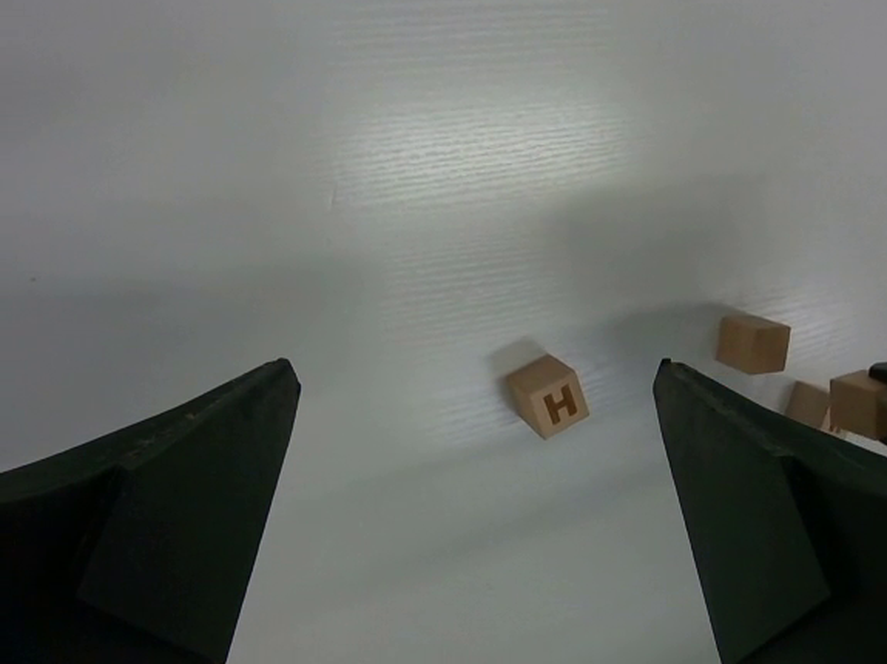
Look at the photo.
Q: Please say if the small light-brown wooden cube at 546,392 is on the left or right of the tool.
A: Right
Q: How far ahead along the tool axis is the small light-brown wooden cube at 546,392 from the TCP, in millimeters?
A: About 84 mm
Q: How far forward of the tool tip is the plain wood block at 869,407, along the tool axis, in millimeters?
A: About 86 mm
